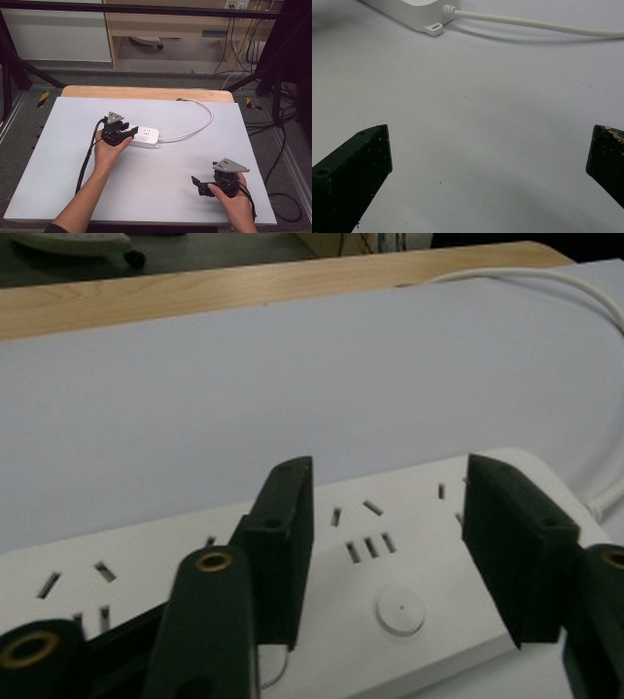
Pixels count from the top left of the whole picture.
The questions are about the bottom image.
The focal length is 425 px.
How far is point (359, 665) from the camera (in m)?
0.114
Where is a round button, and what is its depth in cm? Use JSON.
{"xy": [401, 610], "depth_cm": 12.3}
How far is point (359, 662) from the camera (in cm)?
11.4
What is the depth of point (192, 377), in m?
0.226
